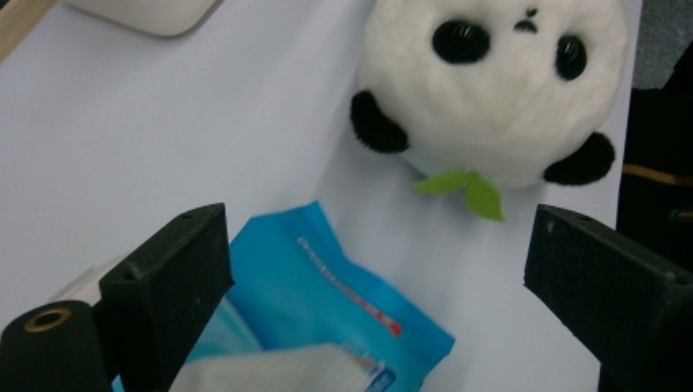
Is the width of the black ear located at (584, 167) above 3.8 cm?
Nope

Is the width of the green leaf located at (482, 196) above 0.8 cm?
Yep

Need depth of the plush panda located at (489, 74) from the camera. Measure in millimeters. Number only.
164

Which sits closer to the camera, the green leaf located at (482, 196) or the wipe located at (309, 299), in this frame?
wipe

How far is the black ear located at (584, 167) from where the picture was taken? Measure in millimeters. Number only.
180

